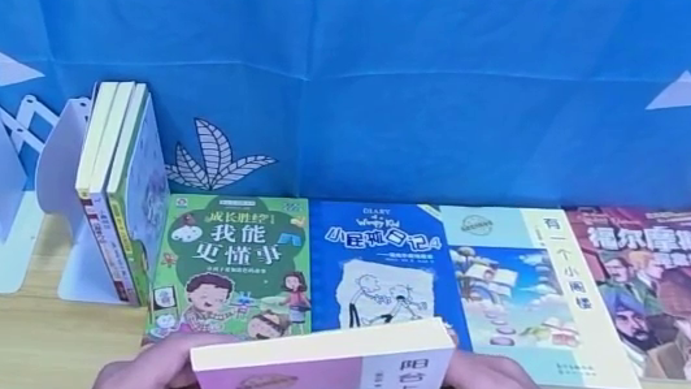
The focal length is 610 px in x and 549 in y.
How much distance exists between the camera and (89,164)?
478 mm

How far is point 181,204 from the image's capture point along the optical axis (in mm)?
708

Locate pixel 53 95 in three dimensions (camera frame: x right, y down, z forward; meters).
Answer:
(-0.294, -0.107, 0.575)

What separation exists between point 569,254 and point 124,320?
1.515ft

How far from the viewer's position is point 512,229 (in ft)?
2.40

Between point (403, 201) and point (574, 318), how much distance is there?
19.6cm

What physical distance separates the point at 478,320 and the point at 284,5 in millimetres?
381

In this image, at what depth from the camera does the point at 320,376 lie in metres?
0.36

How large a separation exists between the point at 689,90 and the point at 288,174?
14.87 inches

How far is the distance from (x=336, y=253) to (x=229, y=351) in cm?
35.3

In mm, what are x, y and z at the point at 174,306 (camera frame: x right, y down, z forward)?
(-171, 126, 623)

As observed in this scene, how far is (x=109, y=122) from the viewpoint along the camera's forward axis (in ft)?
1.68

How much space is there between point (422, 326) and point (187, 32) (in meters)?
0.34

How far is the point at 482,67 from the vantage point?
57.7cm

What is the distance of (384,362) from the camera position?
35.7cm

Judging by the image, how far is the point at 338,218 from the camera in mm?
714

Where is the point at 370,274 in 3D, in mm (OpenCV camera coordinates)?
(21, 88, 671)

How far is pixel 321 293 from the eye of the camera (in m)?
0.65
